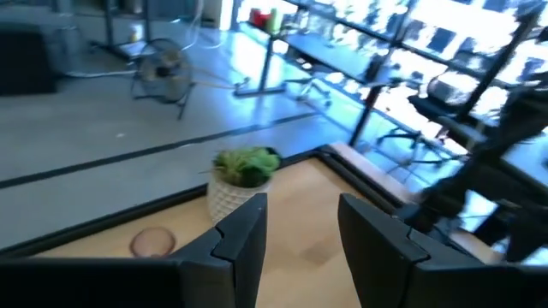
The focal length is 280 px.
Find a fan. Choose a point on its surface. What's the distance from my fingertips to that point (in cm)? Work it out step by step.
Where the fingertips would meet: at (302, 205), depth ≈ 11.0 cm
Fan: at (163, 76), depth ≈ 249.1 cm
Forward = object depth - fingertip depth = 249.1 - 11.0 = 238.1 cm
Right of the fingertips ≈ -103.5 cm
Down from the fingertips ≈ -74.4 cm
Total distance = sqrt(forward^2 + right^2 + down^2) = sqrt(238.1^2 + (-103.5)^2 + (-74.4)^2) = 270.1 cm
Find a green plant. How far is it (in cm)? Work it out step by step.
Pixel: (244, 166)
Edge pixels: (214, 171), (278, 165)
Size in pixels = sqrt((278 - 214)^2 + (171 - 165)^2) = 64 px
Actual size ≈ 13.2 cm
Depth = focal length * actual size / size in pixels = 280 * 13.2 / 64 = 57.8 cm
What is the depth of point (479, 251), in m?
0.716
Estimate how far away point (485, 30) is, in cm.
212.5
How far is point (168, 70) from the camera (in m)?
2.450
